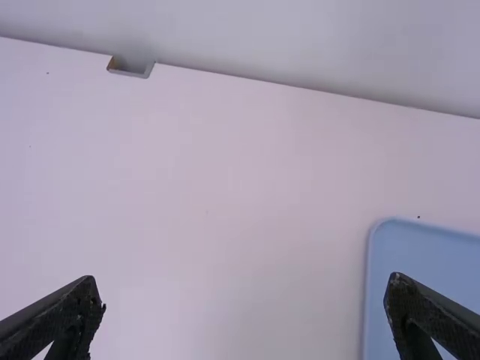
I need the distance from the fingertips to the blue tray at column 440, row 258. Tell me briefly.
My estimate: 324 mm.
